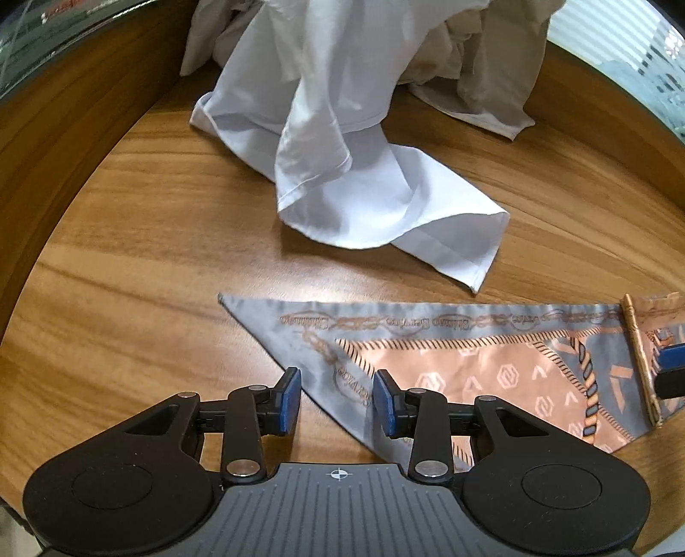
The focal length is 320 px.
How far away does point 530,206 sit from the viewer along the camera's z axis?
0.260m

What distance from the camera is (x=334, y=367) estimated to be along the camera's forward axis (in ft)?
0.561

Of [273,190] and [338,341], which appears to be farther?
[273,190]

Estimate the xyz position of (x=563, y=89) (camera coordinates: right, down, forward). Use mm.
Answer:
(335, -314, 321)

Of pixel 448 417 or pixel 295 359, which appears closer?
pixel 448 417

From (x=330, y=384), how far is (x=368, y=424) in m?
0.029

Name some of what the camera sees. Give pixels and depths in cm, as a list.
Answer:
- wooden tabletop (141, 239): 19.5 cm

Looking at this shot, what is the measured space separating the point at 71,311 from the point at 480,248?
0.954 ft

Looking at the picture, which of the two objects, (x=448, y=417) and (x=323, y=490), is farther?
(x=448, y=417)

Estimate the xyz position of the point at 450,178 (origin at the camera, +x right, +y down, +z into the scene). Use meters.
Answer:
(0.073, -0.081, 0.199)

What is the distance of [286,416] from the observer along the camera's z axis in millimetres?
99

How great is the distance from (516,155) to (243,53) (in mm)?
303

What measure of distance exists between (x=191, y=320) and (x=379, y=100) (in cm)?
18.5

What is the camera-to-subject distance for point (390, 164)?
9.07 inches

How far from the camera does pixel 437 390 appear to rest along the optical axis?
0.557 feet

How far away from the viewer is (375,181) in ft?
0.735

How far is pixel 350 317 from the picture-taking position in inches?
7.33

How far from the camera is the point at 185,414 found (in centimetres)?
7.8
